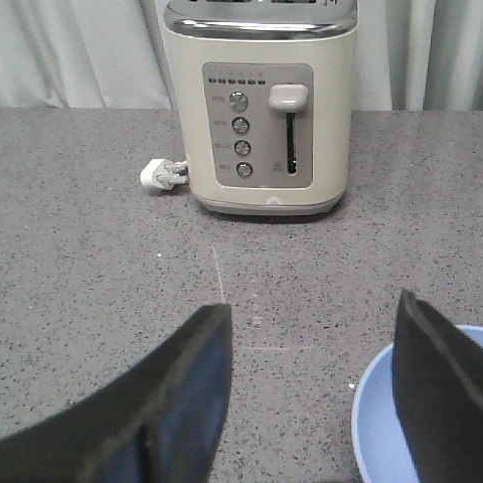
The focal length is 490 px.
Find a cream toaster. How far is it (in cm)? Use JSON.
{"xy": [266, 112], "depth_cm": 38.9}
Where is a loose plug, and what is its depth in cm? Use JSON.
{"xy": [160, 176], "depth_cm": 49.0}
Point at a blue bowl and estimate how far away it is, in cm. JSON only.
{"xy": [376, 422], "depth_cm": 27.5}
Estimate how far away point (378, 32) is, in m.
0.611
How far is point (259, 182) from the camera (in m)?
0.432
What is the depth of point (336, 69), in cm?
37.4
